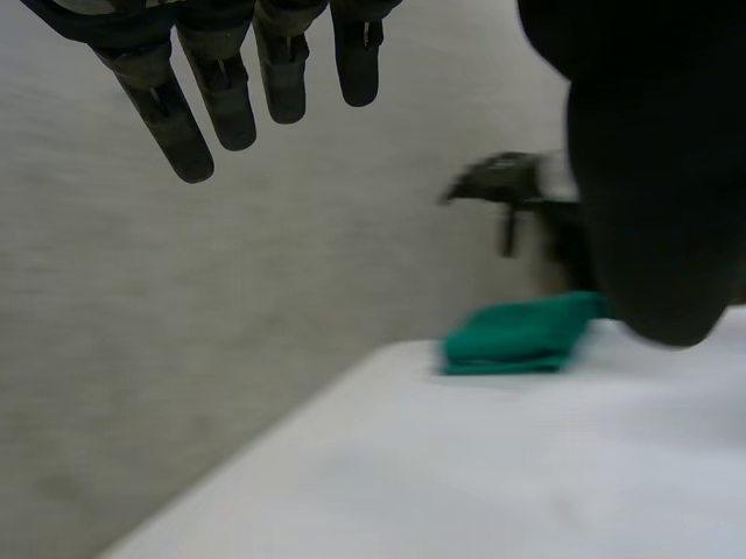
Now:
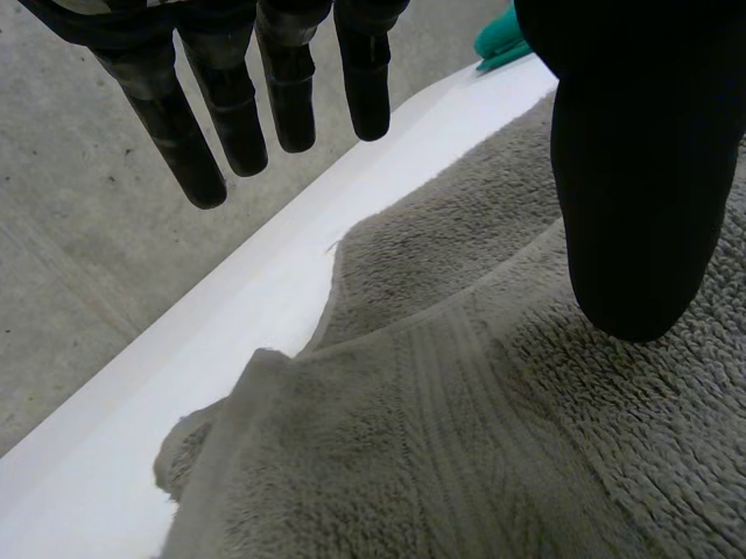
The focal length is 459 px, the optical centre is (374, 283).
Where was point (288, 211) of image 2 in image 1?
[245, 460]
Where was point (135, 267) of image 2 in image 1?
[88, 505]
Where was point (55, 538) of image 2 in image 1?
out of view
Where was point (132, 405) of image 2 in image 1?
out of view
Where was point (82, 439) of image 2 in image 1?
out of view
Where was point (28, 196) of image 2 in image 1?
[17, 435]
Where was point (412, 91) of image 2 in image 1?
[381, 341]
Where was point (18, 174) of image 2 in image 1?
[16, 414]
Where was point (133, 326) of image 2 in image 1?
out of view
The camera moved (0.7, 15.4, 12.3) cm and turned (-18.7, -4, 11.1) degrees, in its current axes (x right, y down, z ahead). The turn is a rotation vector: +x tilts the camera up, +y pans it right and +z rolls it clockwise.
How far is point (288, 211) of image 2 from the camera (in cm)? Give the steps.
Match in image 1: (245, 460)
Lens distortion: small
Without the rotation = (245, 460) rotated by (18.7, 4, -11.1) degrees = (306, 318)
Parallax in y = 318 - 211 = 107 px
Pixels from centre = 318 - 283 = 35 px
Depth = (focal length * move down - pixels from centre * move ahead) / parallax = (459 * 15.4 - 35 * 12.3) / 107 = (7068.6 - 430.5) / 107 = 6638.1 / 107 = 62.0 cm
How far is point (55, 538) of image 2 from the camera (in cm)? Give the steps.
Match in image 1: out of view, so can't triangulate
Depth by eye ≈ 23.6 cm
